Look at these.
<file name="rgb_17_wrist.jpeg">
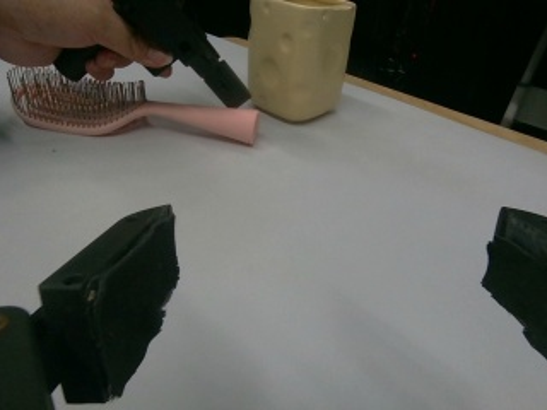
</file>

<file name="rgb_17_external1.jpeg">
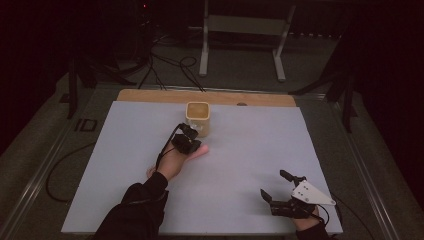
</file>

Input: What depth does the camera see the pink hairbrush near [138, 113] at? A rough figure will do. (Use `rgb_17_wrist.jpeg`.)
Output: 34cm
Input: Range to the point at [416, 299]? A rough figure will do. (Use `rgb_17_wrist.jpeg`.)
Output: 20cm
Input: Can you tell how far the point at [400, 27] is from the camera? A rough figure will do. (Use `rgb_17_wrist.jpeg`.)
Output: 168cm
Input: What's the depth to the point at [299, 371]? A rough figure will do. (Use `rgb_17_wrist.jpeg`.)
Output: 17cm
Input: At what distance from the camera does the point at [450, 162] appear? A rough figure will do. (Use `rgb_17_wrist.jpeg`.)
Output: 34cm
